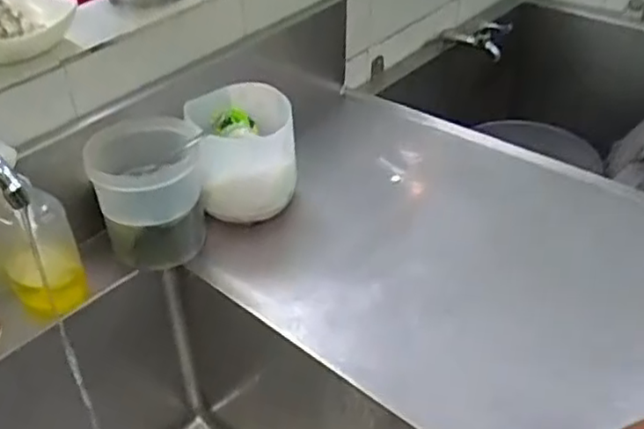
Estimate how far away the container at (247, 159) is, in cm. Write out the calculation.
Edges: (242, 82), (241, 224)
Real size ≈ 19.4 cm
Size in pixels = sqrt((242 - 241)^2 + (224 - 82)^2) = 142 px
Focal length ≈ 680 px
Depth = focal length * real size / size in pixels = 680 * 19.4 / 142 = 92.9 cm
